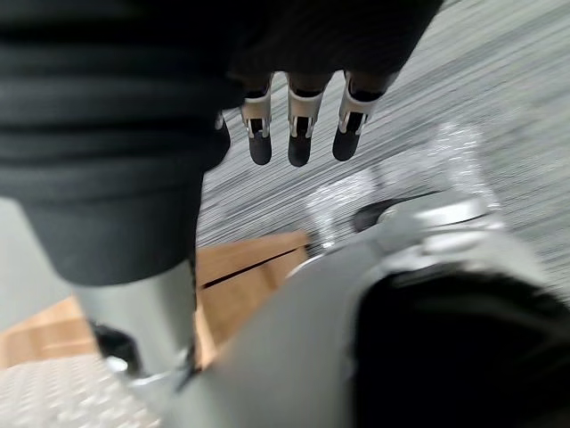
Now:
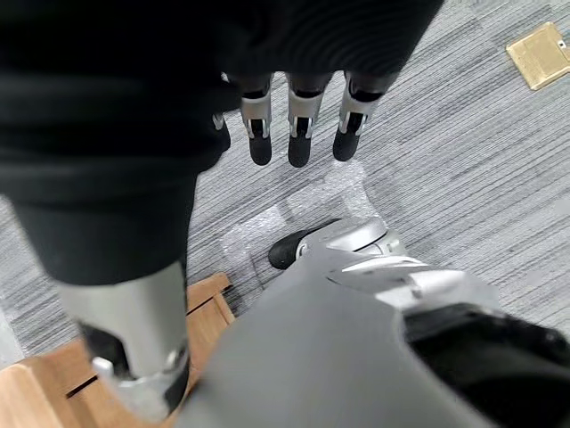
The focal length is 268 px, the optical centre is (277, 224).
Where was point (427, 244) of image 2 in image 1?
[545, 229]
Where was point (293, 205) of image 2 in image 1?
[387, 170]
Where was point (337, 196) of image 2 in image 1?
[439, 164]
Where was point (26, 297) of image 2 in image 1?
hidden
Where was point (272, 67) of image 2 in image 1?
on the gripper
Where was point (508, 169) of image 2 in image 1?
out of view
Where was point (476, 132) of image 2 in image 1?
out of view
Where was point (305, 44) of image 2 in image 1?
on the gripper
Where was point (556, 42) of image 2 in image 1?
out of view
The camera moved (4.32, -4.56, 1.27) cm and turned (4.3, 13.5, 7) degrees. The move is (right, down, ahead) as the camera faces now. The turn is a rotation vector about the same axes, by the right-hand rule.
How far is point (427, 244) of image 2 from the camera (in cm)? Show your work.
In image 1: (545, 229)
Lens distortion: small
With the camera's turn undone = (545, 229) rotated by (-4.3, -13.5, -7) degrees = (441, 223)
Shift in y = 223 - 244 = -21 px
Pixels from centre = 223 - 224 = -1 px
Depth = (focal length * move down - pixels from centre * move ahead) / shift = (268 * (-4.56) - (-1) * 1.27) / (-21) = (-1222.08 - (-1.27)) / (-21) = -1220.81 / (-21) = 58.1 cm
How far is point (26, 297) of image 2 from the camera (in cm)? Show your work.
In image 1: hidden, so can't triangulate
Depth ~ 64.1 cm
